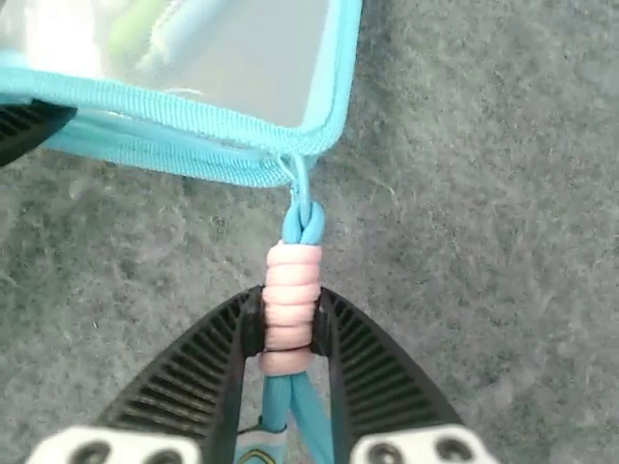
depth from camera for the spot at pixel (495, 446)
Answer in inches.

9.2 inches

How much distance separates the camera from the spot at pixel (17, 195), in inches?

8.3 inches

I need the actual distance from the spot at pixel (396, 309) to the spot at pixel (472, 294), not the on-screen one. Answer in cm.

4.4 centimetres

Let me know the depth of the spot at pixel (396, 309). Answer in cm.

23.2 centimetres

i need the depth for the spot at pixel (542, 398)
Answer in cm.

23.8 centimetres

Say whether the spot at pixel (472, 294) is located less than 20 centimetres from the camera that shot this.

no

